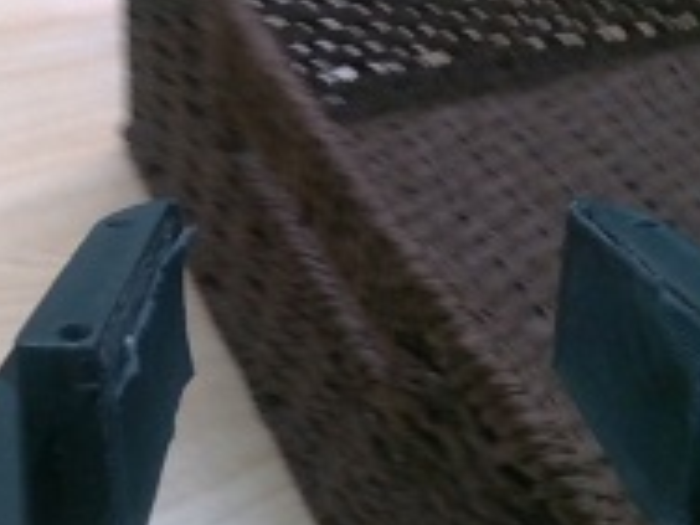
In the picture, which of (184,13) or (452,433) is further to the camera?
(184,13)

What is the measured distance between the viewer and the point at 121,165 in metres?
0.31

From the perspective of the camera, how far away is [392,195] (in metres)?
0.31

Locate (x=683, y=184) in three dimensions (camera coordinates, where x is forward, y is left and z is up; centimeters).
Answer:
(34.3, -13.7, 3.3)

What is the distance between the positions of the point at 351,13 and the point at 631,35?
0.17 metres

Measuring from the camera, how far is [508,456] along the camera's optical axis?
14.9cm

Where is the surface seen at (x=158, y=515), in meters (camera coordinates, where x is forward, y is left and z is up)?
(0.228, 0.054, -0.071)

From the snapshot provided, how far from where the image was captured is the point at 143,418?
7.9 cm

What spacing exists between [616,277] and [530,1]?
0.30 metres

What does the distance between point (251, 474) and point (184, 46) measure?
12.7 centimetres

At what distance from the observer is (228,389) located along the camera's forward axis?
0.26m

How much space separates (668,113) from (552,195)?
9.0 cm

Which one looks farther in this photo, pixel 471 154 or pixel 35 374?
pixel 471 154

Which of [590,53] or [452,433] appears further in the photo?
[590,53]

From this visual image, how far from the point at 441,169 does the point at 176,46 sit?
12.7 centimetres

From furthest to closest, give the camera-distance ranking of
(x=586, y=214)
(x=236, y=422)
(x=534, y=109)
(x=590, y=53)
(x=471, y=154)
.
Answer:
(x=590, y=53), (x=534, y=109), (x=471, y=154), (x=236, y=422), (x=586, y=214)

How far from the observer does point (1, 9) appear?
0.36 metres

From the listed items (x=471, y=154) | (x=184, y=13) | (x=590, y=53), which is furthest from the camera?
(x=590, y=53)

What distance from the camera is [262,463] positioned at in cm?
24.3

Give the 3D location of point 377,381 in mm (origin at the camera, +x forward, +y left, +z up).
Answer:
(183, -6, -26)

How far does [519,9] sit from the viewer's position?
1.166ft

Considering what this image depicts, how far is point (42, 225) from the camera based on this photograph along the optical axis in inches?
11.23

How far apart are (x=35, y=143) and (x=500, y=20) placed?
0.20 metres
